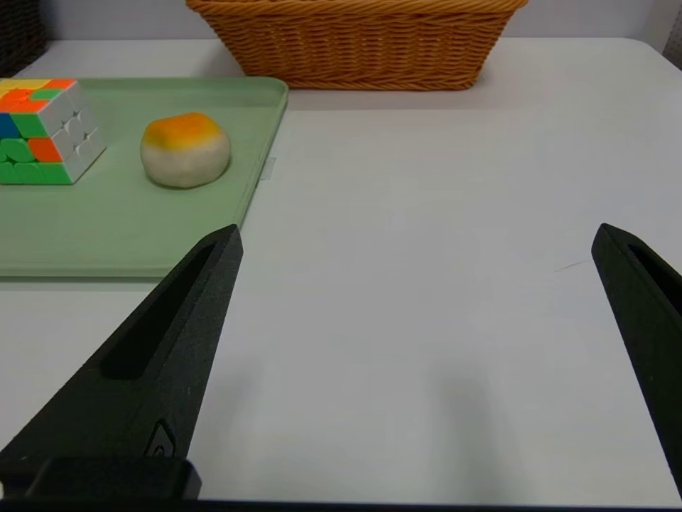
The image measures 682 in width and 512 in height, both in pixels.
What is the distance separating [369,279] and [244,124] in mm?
216

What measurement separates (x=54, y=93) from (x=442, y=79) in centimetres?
31.8

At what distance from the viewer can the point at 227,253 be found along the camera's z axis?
0.110 metres

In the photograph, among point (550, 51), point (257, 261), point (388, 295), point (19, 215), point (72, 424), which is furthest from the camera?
point (550, 51)

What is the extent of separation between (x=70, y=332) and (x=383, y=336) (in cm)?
16.2

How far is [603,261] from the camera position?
0.109 metres

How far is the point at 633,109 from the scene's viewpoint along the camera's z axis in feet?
1.333

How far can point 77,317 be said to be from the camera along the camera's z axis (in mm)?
256

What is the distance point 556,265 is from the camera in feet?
0.862

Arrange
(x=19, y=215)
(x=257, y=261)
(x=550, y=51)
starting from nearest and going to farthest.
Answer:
(x=257, y=261), (x=19, y=215), (x=550, y=51)

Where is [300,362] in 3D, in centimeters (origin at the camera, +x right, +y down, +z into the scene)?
(-1.9, 5.2, 22.6)

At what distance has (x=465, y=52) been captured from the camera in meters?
0.410

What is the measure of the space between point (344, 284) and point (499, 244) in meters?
0.101

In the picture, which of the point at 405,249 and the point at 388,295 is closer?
the point at 388,295

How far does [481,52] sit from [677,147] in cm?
18.4

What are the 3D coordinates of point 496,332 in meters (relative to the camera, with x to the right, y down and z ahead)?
(0.080, 0.039, 0.231)

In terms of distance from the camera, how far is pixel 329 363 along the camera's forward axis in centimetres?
22.4

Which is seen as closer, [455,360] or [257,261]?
[455,360]

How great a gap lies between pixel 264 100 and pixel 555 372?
352 millimetres

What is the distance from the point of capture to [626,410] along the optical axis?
194 millimetres

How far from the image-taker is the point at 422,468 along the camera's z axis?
183mm

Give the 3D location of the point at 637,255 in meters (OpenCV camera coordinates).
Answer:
(0.067, 0.000, 0.099)

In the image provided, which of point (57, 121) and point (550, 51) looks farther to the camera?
point (550, 51)
